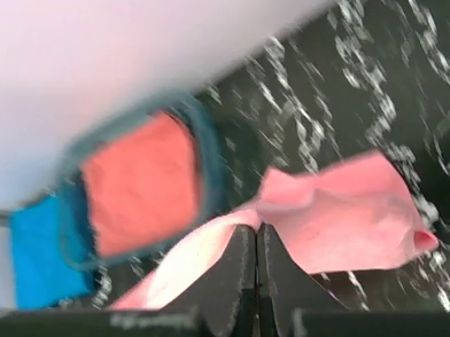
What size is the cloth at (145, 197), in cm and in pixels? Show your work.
Real span ≈ 20.9 cm
Edges: (131, 132), (155, 242)
Span in the image = √((155 - 131)² + (242 - 132)²) = 113 px
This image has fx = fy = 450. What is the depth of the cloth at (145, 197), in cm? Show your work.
Distance from the camera = focal length · real span / span in the image = 450 · 20.9 / 113 = 83.2 cm
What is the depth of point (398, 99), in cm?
61.4
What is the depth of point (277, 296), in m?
0.09
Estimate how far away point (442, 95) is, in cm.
58.3
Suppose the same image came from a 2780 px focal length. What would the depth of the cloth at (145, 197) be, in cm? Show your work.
Distance from the camera = focal length · real span / span in the image = 2780 · 20.9 / 113 = 514.2 cm
